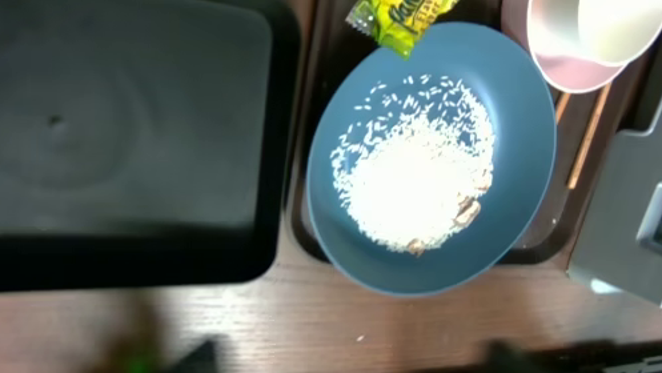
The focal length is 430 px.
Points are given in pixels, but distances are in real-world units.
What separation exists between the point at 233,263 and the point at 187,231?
4.2cm

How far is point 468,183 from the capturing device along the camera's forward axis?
364mm

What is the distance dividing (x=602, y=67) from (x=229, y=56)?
0.908ft

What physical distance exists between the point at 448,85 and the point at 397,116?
47mm

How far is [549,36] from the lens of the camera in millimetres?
285

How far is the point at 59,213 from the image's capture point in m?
0.282

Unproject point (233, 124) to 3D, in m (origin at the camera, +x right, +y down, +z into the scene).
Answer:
(-0.065, -0.041, 0.298)

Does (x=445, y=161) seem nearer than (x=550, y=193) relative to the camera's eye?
Yes

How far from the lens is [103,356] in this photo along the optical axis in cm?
32.3

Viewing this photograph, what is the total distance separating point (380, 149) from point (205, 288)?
170mm

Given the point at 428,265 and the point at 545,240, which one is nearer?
the point at 428,265

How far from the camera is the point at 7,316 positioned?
0.962ft

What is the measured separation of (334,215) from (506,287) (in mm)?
222

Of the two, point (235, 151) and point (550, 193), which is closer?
point (235, 151)

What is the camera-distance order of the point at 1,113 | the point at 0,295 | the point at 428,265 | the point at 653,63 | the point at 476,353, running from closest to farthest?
the point at 1,113, the point at 0,295, the point at 428,265, the point at 653,63, the point at 476,353

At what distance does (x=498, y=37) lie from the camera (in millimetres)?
286

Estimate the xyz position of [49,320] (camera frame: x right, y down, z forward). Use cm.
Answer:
(-19.4, 9.3, 30.3)

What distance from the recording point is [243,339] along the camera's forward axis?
14.00 inches

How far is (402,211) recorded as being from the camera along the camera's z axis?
0.347 meters

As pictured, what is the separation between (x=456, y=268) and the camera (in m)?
0.358

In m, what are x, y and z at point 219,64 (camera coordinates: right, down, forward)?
(-0.071, -0.077, 0.283)

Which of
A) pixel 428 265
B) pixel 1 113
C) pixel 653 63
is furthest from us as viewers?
pixel 653 63

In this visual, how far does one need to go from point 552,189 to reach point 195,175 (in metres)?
0.324
